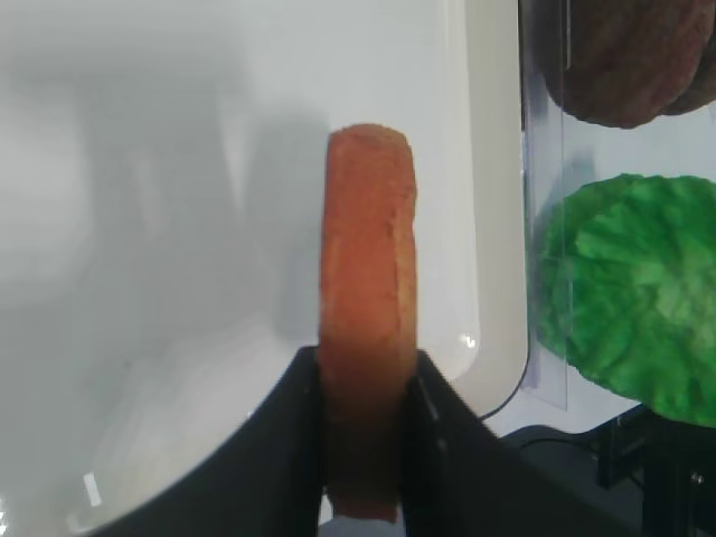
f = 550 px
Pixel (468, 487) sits 6.8 centimeters from the camera.
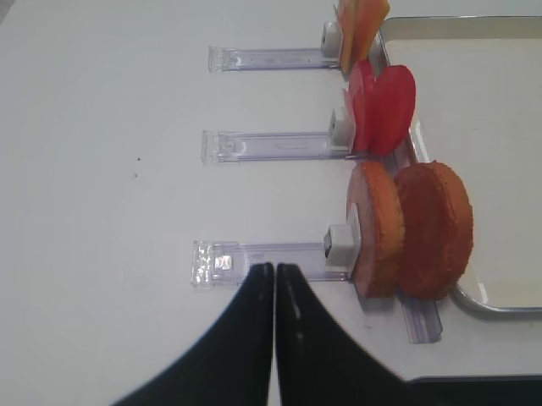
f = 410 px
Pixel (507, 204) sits 37.9 centimeters from the camera.
